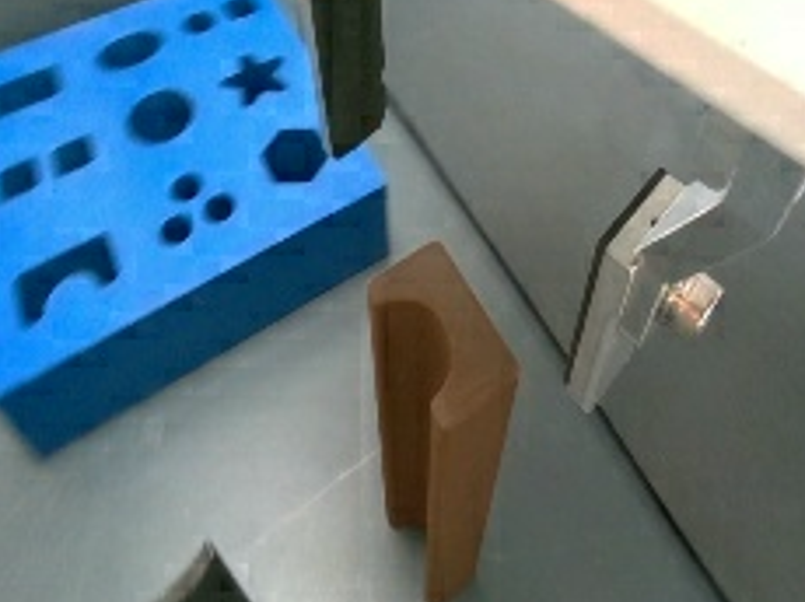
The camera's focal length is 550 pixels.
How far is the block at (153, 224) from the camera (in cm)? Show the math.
True size ~ 23.2 cm
Edges: (46, 40), (226, 348)
Size in the image = sqrt((226 - 46)**2 + (348 - 40)**2) = 357 px
Distance from the camera = focal length * true size / size in the image = 550 * 23.2 / 357 = 35.7 cm
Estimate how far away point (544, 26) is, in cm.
35.8
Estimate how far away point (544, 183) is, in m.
0.354
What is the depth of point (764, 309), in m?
0.273
